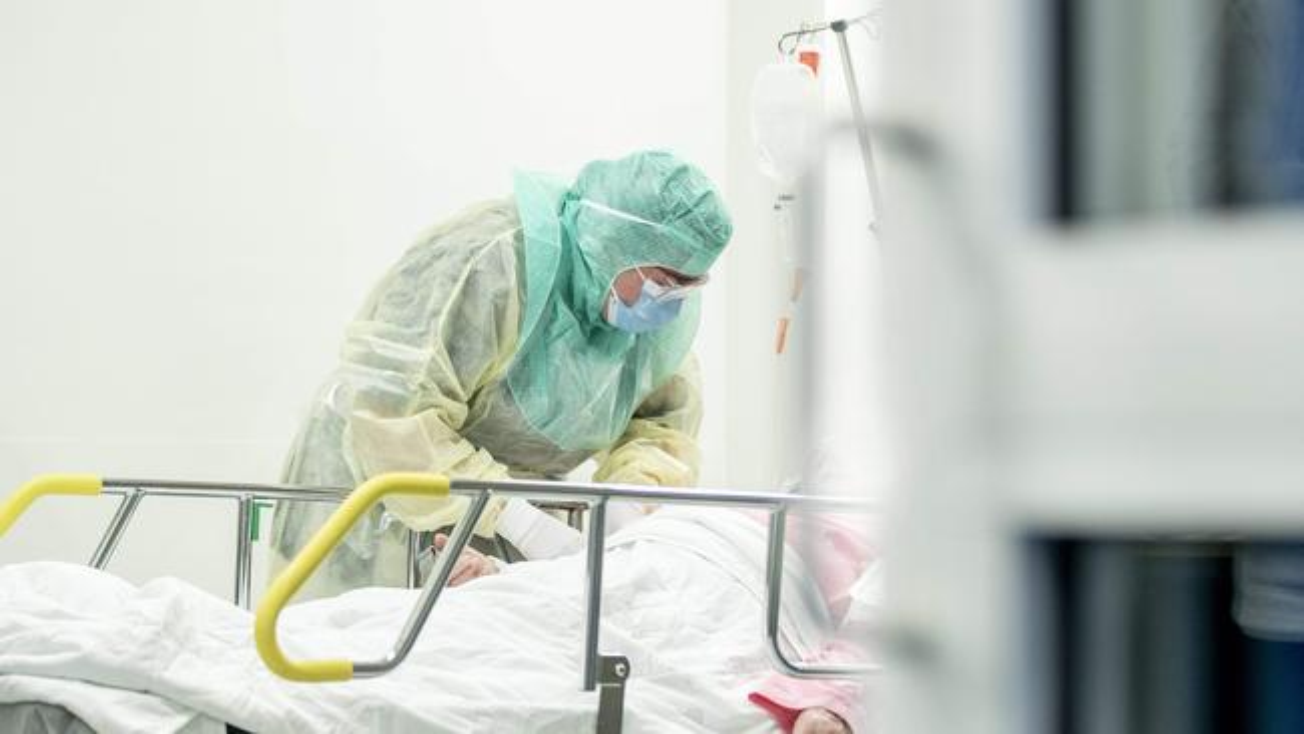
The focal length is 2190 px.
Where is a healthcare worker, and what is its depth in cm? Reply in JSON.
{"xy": [516, 357], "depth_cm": 323.5}
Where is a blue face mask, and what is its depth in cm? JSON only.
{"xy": [644, 309], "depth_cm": 325.6}
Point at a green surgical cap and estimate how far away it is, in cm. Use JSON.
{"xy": [580, 279], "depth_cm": 326.1}
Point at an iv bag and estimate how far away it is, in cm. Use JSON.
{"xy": [785, 119], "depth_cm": 336.8}
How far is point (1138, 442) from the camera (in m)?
1.40
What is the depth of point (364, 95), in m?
4.11
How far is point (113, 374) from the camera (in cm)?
381.2
